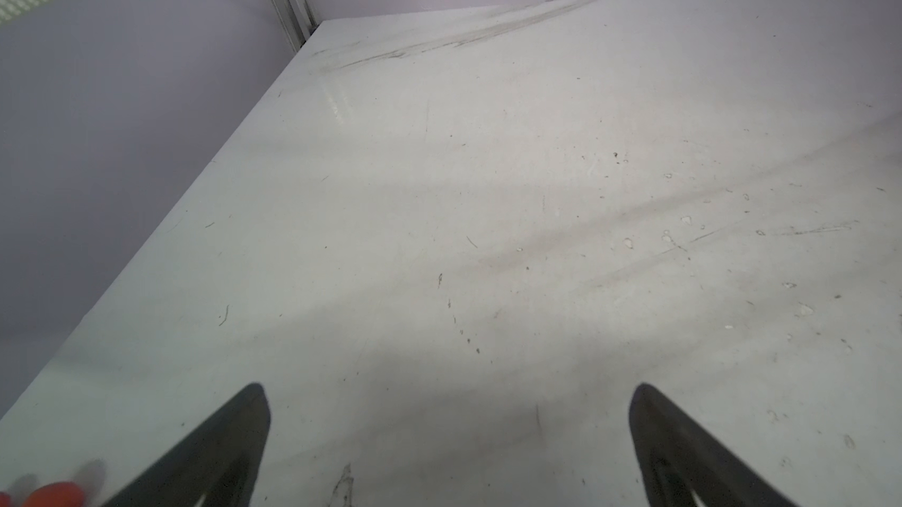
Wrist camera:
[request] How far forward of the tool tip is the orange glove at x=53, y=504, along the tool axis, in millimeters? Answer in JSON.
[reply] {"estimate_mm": 13}
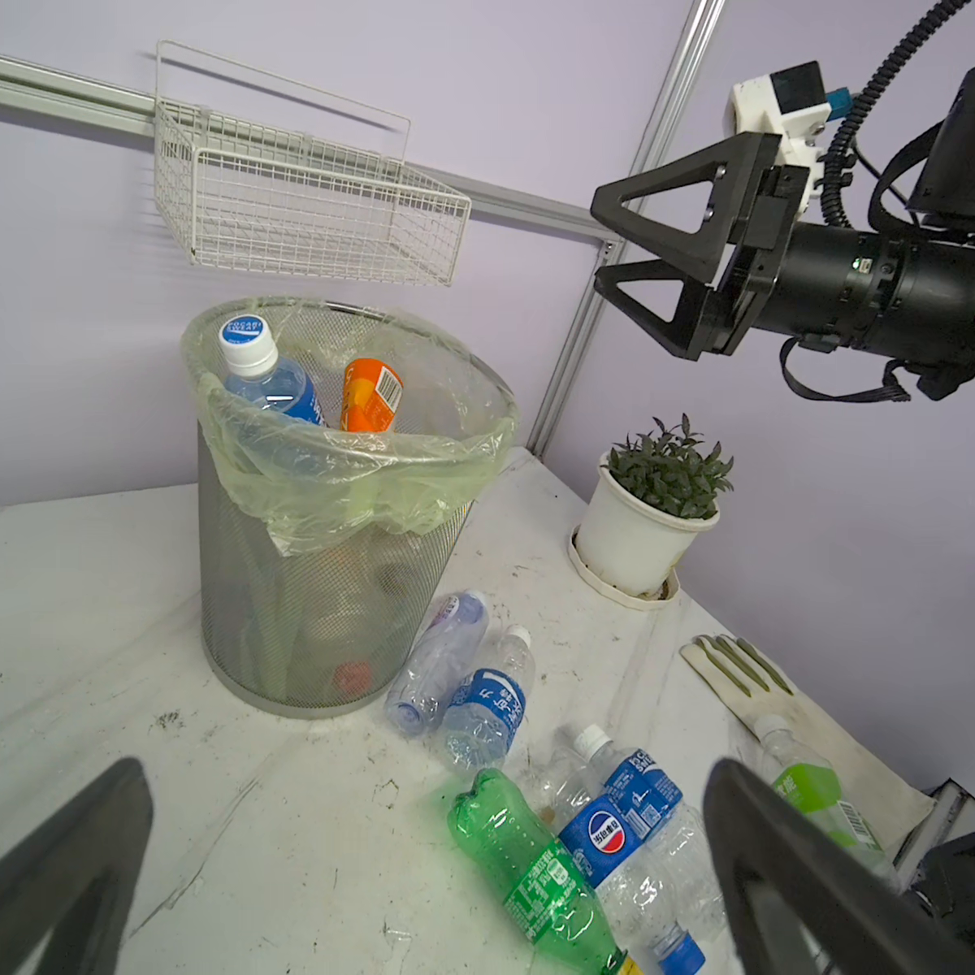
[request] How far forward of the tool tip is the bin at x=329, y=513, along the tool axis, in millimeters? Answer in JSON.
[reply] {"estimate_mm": 234}
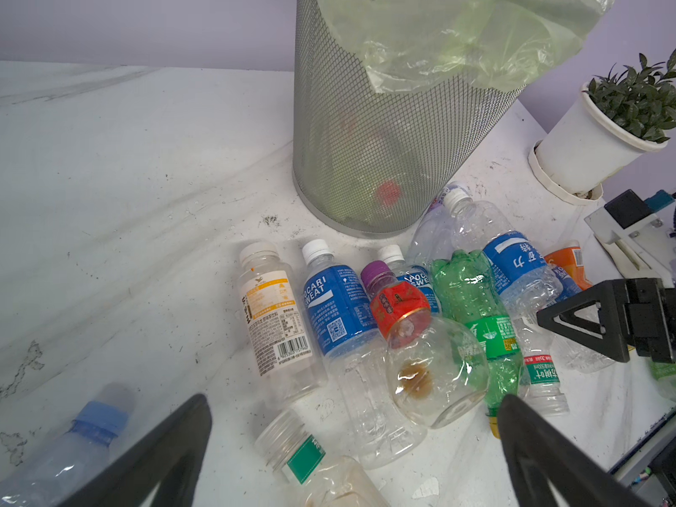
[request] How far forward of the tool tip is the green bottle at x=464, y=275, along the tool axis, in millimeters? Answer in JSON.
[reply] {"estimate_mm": 183}
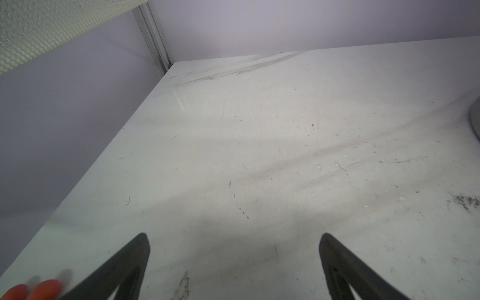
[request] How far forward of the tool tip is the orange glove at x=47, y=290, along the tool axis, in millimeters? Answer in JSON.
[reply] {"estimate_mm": 13}
